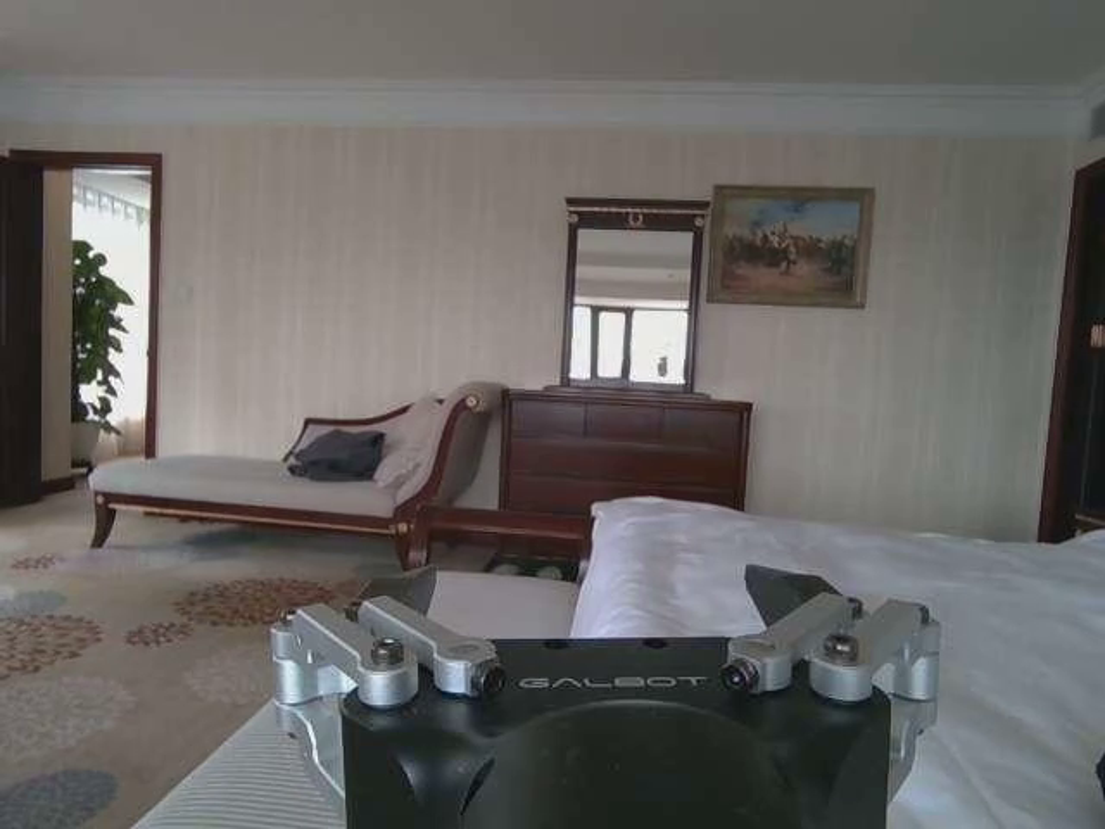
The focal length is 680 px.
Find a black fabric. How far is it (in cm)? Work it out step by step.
Pixel: (339, 456)
Edge pixels: (294, 453), (381, 457)
Span in pixels = sqrt((381 - 294)^2 + (457 - 453)^2) = 87 px
Physical span: about 42.4 cm
Depth = focal length * physical span / span in pixels = 680 * 42.4 / 87 = 331.4 cm
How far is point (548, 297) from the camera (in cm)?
369.1
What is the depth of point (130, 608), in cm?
250.1
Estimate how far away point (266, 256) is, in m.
3.84
